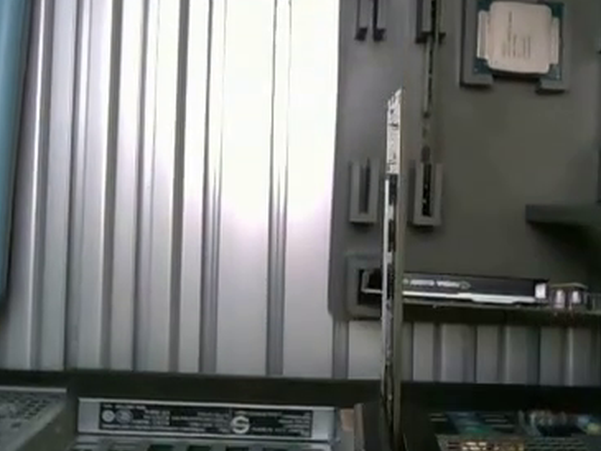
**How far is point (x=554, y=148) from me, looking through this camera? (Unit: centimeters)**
38.5 cm

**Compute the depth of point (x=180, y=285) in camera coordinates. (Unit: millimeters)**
393 mm

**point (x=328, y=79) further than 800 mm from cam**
no

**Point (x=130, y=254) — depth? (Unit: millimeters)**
393 mm

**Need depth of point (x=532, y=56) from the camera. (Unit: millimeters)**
370 mm

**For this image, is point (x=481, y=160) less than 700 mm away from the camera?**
yes

